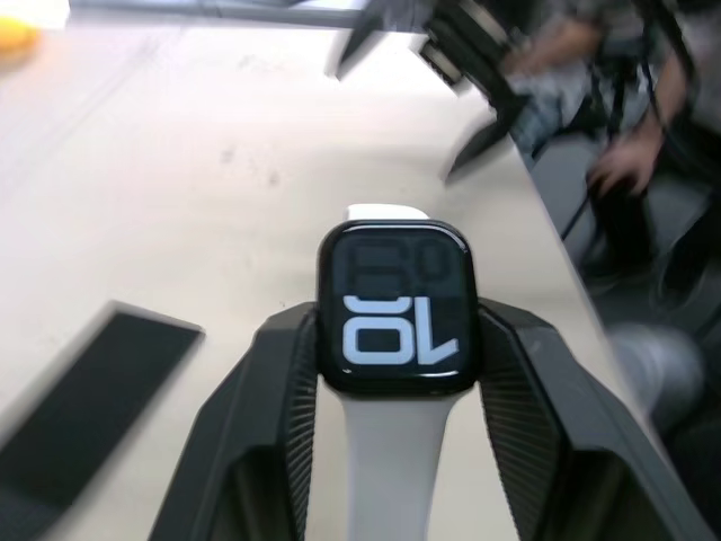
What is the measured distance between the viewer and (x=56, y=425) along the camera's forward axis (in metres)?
0.20

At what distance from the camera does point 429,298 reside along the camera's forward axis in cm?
9.2

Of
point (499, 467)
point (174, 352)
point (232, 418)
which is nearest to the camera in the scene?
point (232, 418)

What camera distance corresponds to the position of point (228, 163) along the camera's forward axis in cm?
37.0

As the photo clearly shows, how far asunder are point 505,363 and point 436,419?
0.02m

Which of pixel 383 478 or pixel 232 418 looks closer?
pixel 232 418

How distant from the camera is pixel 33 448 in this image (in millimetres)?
196

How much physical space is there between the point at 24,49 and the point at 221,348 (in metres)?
0.55

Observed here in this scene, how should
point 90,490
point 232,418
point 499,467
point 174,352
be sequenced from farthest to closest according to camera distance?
1. point 174,352
2. point 90,490
3. point 499,467
4. point 232,418

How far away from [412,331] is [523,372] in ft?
0.08

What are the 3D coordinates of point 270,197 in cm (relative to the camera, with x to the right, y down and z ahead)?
(-6.7, -5.4, 33.2)

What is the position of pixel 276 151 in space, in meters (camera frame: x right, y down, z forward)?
(-0.072, -0.102, 0.384)

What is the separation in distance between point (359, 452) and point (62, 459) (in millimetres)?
171

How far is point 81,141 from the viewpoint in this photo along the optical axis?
40.5 centimetres

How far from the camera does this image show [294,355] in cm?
7.6

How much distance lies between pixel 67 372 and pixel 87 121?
314 millimetres

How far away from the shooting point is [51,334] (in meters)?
0.24

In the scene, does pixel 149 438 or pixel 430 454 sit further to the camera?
pixel 149 438

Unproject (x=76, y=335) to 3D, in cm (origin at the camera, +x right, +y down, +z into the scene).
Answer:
(-15.7, 3.6, 24.3)

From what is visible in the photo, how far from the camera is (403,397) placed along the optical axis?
0.09 metres

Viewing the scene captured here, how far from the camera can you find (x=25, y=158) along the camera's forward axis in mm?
384

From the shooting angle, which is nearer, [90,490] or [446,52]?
[90,490]

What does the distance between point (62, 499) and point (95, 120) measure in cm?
38.1
